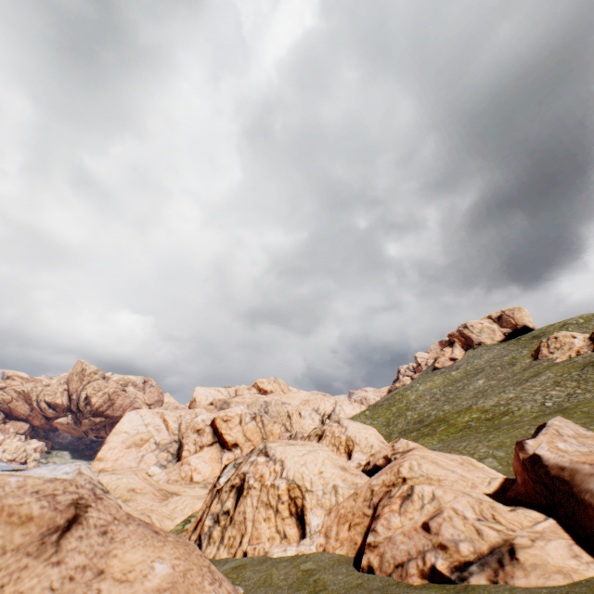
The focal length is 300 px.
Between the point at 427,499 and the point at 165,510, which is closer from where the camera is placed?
the point at 427,499

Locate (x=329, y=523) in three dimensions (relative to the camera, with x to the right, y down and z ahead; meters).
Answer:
(1.63, 11.25, 14.72)

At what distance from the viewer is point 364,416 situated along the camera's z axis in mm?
76562

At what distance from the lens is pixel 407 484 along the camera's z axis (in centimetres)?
1208

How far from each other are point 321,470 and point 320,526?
365 centimetres

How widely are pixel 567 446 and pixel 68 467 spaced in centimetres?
2078

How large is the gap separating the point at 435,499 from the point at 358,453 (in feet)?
66.6

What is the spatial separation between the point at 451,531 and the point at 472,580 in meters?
1.36

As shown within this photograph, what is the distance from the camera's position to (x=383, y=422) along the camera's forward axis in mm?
70375

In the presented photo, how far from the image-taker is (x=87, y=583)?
289 inches

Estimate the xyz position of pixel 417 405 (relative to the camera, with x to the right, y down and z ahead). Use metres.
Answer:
(29.57, 26.60, 73.06)

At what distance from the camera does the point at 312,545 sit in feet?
47.0

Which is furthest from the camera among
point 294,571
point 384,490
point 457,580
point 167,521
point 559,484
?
point 167,521

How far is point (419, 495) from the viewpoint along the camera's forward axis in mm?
11516

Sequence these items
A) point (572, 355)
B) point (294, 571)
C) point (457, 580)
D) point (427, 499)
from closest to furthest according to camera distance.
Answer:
point (457, 580) → point (427, 499) → point (294, 571) → point (572, 355)

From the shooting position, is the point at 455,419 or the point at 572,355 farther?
the point at 572,355

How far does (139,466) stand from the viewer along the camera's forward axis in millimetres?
68688

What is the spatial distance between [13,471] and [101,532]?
537cm

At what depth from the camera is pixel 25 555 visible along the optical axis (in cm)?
701

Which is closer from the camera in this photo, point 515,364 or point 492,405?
point 492,405

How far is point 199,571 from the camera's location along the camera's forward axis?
30.6 feet

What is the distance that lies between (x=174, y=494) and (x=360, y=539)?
30935mm

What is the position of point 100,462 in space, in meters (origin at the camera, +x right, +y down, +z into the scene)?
(-43.99, 37.13, 66.56)
